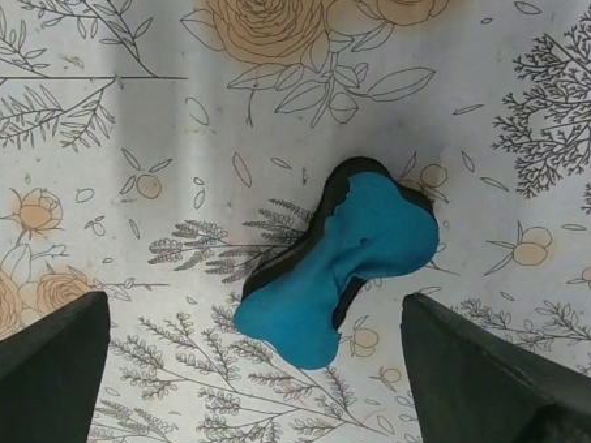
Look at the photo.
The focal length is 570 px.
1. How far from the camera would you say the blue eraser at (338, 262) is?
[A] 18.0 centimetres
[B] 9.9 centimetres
A
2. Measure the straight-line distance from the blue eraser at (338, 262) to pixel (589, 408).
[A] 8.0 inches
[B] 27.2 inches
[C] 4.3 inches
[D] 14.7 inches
C
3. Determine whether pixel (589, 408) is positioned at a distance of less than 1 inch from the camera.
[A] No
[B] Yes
A
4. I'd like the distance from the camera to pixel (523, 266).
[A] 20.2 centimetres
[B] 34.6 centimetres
A
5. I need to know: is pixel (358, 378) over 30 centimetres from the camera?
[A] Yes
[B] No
B
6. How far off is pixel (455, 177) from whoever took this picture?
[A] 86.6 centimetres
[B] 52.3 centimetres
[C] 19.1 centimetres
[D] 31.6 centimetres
C
